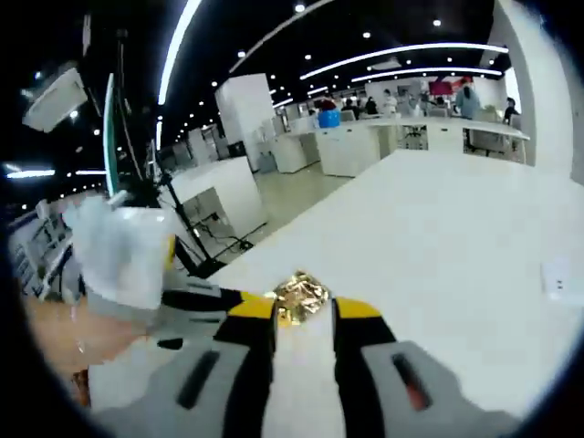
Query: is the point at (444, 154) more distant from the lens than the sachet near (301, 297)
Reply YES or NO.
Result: YES.
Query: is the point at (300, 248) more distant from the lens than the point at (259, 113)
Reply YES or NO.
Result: NO.
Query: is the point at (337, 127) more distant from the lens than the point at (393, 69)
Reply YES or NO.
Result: NO.
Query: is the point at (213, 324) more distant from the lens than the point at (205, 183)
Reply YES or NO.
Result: NO.
